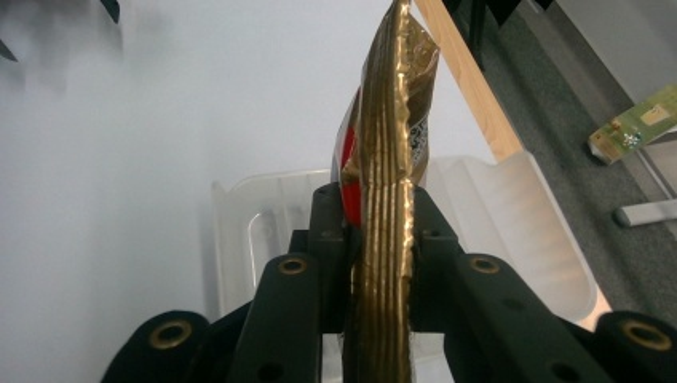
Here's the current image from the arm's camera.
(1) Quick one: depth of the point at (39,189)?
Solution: approximately 11.2 in
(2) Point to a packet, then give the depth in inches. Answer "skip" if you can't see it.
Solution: (387,160), 3.0 in
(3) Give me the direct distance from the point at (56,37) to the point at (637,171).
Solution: approximately 66.5 in
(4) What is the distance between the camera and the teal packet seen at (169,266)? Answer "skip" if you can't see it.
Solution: skip
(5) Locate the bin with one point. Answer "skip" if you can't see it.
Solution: (513,232)
